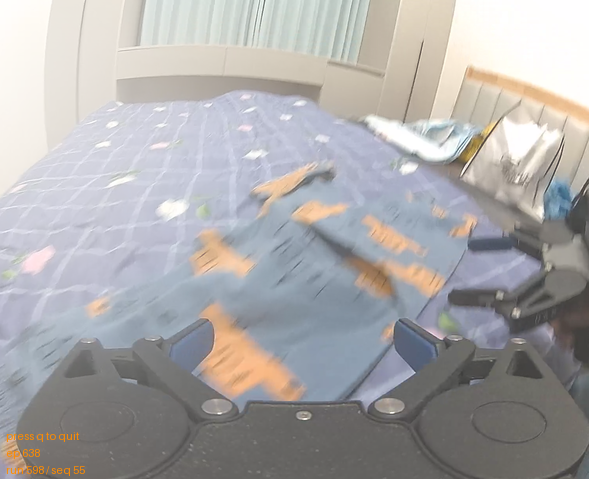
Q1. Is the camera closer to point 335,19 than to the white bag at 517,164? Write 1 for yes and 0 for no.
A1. 0

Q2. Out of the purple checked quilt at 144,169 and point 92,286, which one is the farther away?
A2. the purple checked quilt at 144,169

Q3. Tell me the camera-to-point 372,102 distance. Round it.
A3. 193 cm

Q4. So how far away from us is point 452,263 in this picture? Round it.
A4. 33 cm

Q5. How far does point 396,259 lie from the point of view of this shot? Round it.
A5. 32 cm

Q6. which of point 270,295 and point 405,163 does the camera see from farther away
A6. point 405,163

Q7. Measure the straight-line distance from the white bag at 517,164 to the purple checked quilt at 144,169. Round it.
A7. 99 cm

